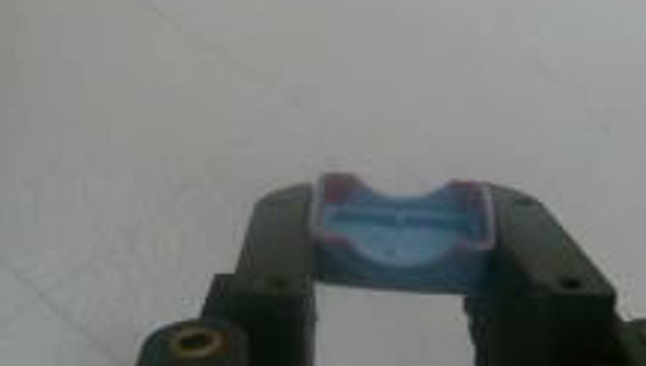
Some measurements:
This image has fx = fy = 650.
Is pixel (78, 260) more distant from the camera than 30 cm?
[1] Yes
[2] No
[2]
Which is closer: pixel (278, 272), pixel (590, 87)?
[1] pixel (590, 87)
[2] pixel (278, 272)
[2]
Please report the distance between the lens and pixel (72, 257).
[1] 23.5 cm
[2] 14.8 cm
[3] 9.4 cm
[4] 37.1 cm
[2]
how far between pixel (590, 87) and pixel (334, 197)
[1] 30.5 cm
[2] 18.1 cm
[2]
